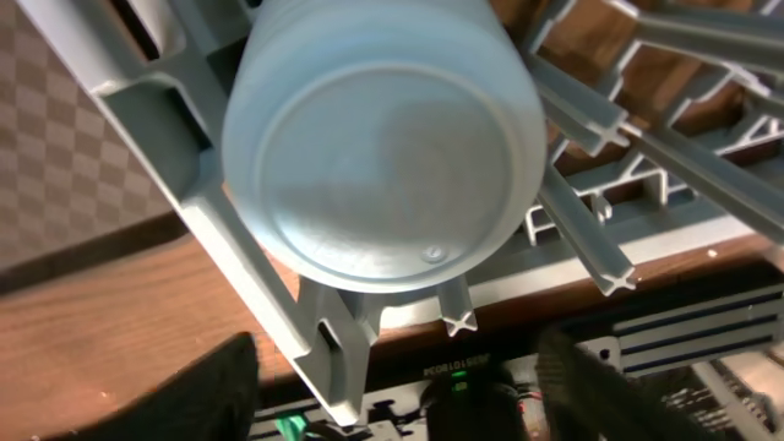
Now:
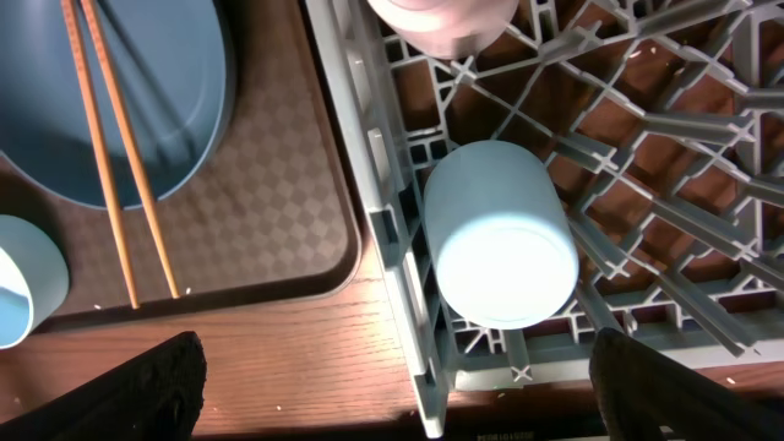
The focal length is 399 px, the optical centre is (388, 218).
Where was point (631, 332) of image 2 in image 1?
[603, 222]
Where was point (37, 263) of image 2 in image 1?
out of view
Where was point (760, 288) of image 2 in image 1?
[772, 133]
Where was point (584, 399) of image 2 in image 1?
[546, 305]
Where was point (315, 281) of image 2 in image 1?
[165, 223]
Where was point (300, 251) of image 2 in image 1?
[128, 185]
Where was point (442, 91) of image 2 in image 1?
out of view
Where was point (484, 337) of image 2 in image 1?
hidden
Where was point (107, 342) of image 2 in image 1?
out of view
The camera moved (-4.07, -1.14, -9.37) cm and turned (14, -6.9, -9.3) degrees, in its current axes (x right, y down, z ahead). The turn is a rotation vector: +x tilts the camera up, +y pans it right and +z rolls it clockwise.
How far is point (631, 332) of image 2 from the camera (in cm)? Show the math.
In image 1: (603, 222)
Lens distortion: small
With the camera's turn undone = (603, 222) rotated by (-14, 6.9, 9.3) degrees = (669, 370)
Shift in x = 669 − 631 = 38 px
Pixels from centre = 669 − 388 = 281 px
Depth = (focal length × move right − pixels from centre × move ahead) / shift = (399 × (-4.07) − 281 × (-9.37)) / 38 = (-1623.93 − (-2632.97)) / 38 = 1009.04 / 38 = 26.6 cm
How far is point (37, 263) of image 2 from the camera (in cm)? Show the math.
In image 1: out of view, so can't triangulate
Depth ≈ 32.8 cm
